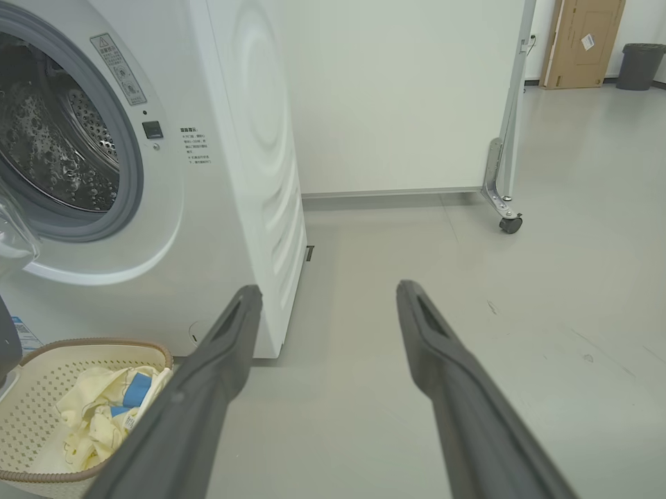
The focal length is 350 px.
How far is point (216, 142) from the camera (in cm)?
43.1
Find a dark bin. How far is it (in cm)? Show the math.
Pixel: (643, 66)
Edge pixels: (622, 62), (657, 69)
Apparent size = sqrt((657 - 622)^2 + (69 - 62)^2) = 36 px
Physical size ≈ 24.0 cm
Distance from the camera = focal length * physical size / apparent size = 350 * 24.0 / 36 = 233.3 cm
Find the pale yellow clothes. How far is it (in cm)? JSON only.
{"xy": [94, 408], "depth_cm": 51.2}
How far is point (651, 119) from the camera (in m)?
1.84
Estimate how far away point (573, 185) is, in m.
1.25
